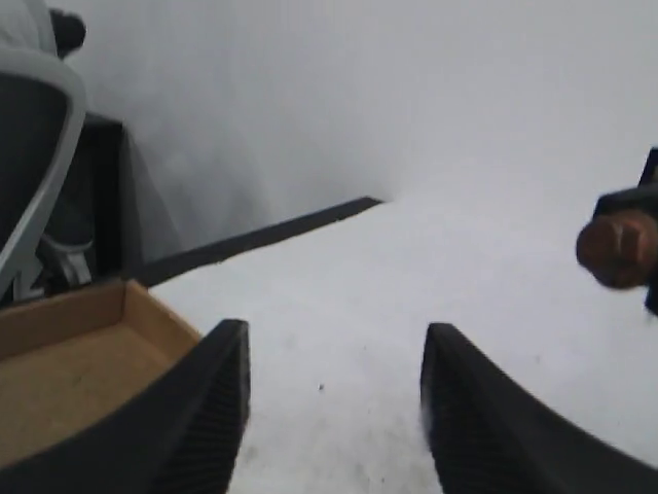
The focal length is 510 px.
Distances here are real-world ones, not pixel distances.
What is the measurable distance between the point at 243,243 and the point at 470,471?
0.591 meters

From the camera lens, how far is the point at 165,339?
40.6 centimetres

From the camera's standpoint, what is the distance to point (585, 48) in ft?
2.071

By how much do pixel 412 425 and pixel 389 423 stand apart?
1.7cm

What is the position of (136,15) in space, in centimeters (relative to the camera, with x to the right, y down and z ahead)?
(-44.1, -47.7, 116.8)

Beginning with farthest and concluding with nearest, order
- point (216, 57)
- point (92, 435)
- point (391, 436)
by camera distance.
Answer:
point (216, 57) > point (391, 436) > point (92, 435)

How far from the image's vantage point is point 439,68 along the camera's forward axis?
0.756 metres

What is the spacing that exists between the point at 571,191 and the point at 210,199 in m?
0.786

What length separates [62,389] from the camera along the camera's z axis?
37.1 centimetres

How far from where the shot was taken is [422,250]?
2.244ft

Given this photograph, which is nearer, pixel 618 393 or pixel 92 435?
pixel 92 435

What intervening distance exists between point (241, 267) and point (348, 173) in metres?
0.382

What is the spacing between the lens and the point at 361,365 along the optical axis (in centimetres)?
43.0

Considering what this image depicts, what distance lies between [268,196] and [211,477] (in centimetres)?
98.2

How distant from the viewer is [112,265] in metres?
1.531

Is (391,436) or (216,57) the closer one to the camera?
(391,436)

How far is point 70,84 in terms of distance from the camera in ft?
1.929

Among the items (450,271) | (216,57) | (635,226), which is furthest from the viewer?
(216,57)

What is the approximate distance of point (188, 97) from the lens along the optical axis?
113.6 cm

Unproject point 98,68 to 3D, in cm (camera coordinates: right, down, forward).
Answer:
(-60.4, -40.8, 133.7)

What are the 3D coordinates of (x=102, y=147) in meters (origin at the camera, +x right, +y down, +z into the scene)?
(-0.614, -0.209, 1.380)

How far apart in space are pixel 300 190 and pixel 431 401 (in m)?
0.900

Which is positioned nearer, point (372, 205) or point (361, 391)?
point (361, 391)
